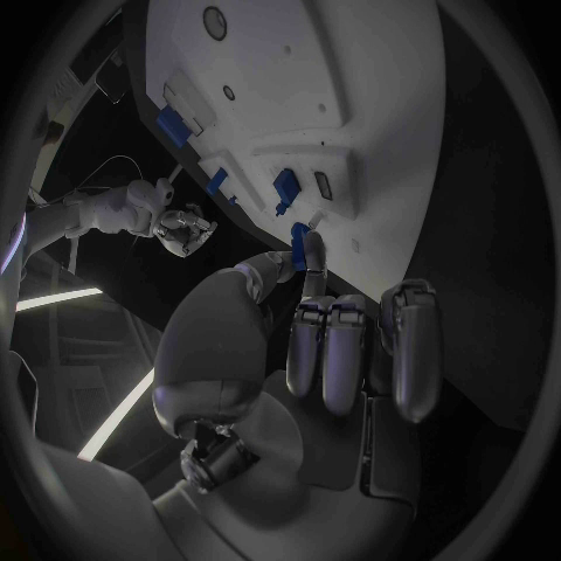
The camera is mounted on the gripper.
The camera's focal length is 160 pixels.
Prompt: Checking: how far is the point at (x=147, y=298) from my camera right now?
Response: It's about 85.5 cm away.

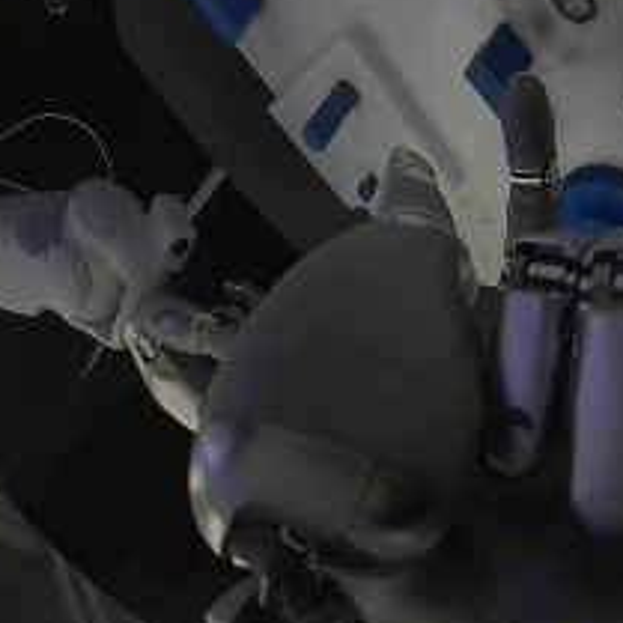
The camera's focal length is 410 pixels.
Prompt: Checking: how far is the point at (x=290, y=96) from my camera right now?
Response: It's about 28.2 cm away.

